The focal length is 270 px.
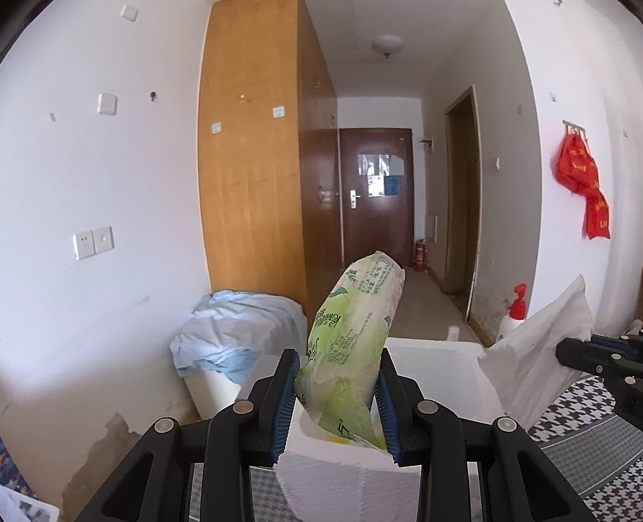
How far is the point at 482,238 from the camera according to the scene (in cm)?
182.1

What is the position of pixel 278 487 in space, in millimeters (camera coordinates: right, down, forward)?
(-57, 270, 237)

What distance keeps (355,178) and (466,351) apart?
11.906ft

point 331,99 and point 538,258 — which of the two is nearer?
point 538,258

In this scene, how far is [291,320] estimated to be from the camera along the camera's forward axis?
1296 mm

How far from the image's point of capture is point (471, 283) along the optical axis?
80.70 inches

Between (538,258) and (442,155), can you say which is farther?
(442,155)

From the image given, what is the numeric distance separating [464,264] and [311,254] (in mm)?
1885

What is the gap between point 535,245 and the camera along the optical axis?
1.106 metres

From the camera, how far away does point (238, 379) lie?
101.3cm

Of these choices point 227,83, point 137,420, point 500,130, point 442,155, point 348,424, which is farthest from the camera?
point 442,155

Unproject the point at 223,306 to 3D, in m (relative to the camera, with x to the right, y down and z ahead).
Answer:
(-0.524, 0.234, 1.354)

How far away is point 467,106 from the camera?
1854mm

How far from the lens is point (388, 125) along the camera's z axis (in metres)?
3.394

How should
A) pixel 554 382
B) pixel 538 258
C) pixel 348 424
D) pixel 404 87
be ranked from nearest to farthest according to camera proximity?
1. pixel 348 424
2. pixel 554 382
3. pixel 538 258
4. pixel 404 87

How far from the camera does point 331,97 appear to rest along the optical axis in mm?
2691

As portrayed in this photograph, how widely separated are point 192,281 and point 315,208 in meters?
0.890

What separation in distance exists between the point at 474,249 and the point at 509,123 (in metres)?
1.149

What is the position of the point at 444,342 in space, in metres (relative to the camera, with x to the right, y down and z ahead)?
(0.136, 0.089, 0.267)

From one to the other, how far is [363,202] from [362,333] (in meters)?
3.743

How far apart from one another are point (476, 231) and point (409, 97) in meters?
2.478

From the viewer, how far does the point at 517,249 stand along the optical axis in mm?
1305
